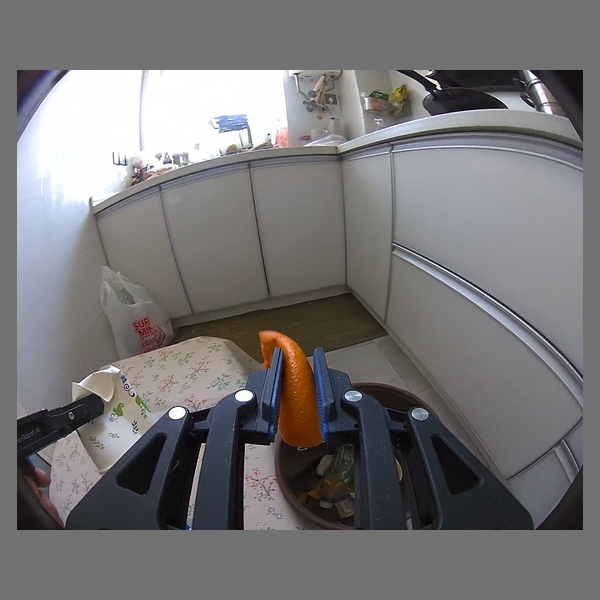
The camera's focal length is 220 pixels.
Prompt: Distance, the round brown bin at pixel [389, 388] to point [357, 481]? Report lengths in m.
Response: 0.33

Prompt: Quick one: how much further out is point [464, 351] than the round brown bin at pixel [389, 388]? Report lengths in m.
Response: 0.07

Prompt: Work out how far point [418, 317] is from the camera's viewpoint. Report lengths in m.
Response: 0.58

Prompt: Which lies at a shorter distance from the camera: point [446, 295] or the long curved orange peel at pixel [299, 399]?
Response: long curved orange peel at pixel [299, 399]

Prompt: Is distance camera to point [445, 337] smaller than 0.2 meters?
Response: No.

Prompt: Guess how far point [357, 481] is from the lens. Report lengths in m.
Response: 0.04

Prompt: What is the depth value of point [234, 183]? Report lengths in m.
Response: 0.78

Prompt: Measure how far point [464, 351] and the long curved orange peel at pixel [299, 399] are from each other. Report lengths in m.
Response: 0.50

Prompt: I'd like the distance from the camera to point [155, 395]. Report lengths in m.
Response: 0.38

